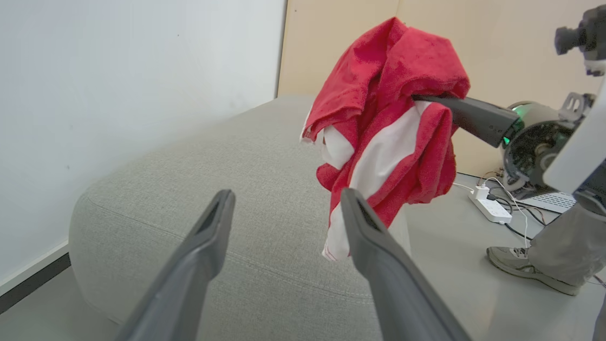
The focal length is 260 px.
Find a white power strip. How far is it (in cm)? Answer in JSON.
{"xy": [489, 205], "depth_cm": 108.6}
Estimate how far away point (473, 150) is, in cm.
132.7
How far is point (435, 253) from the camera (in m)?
0.86
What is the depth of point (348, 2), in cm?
125.6
